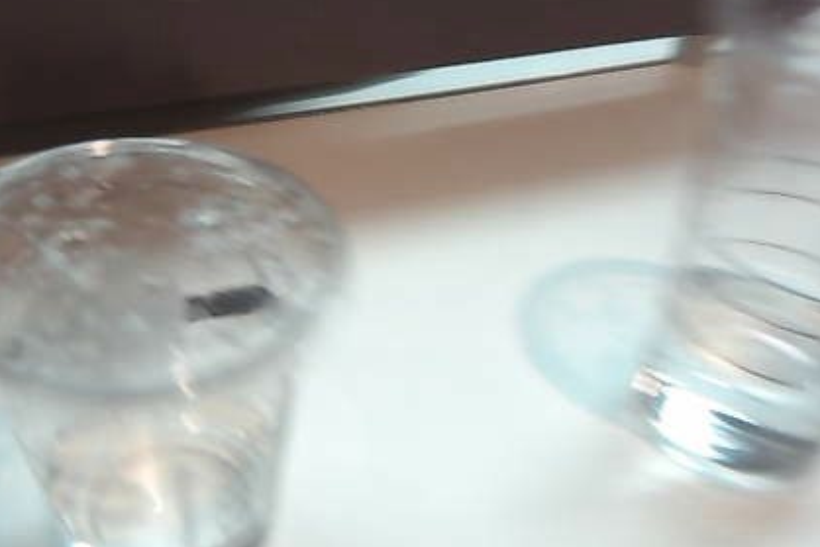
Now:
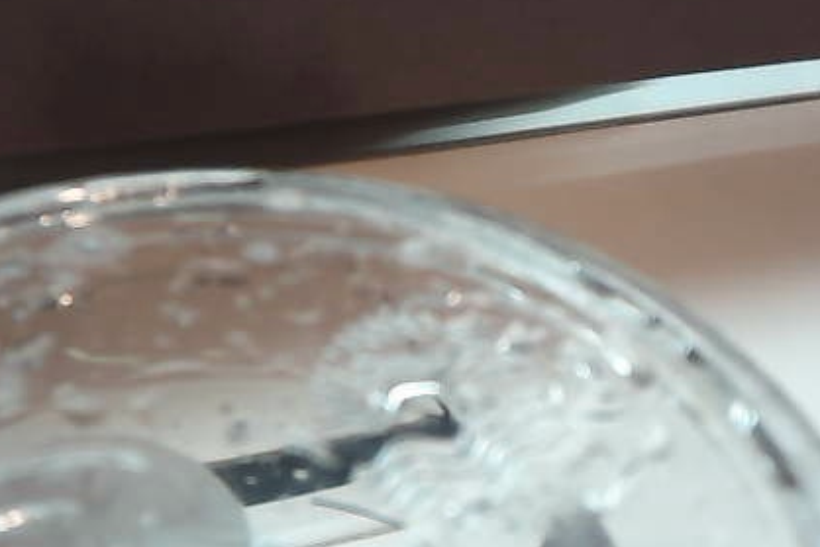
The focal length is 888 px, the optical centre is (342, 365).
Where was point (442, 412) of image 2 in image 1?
[260, 283]
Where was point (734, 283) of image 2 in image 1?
[451, 202]
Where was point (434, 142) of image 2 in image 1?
[272, 114]
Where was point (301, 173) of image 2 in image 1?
[178, 136]
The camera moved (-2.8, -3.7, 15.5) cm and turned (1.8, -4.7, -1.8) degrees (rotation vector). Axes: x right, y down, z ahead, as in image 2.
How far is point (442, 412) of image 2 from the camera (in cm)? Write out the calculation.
Match in image 1: (260, 283)
Lens distortion: small
Corrected for the turn = (260, 283) rotated by (-1.8, 4.7, 1.8) degrees = (335, 310)
Shift in x = 335 - 442 = -107 px
Pixels from centre = 335 - 342 = -7 px
Depth = (focal length * move right - pixels from centre * move ahead) / shift = (888 * (-2.8) - (-7) * 15.5) / (-107) = (-2486.4 - (-108.5)) / (-107) = -2377.9 / (-107) = 22.2 cm
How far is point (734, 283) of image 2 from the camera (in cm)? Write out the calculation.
Match in image 1: (451, 202)
Lens distortion: small
Corrected for the turn = (451, 202) rotated by (-1.8, 4.7, 1.8) degrees = (530, 233)
Shift in x = 530 - 734 = -204 px
Pixels from centre = 530 - 342 = 188 px
Depth = (focal length * move right - pixels from centre * move ahead) / shift = (888 * (-2.8) - 188 * 15.5) / (-204) = (-2486.4 - 2914) / (-204) = -5400.4 / (-204) = 26.5 cm
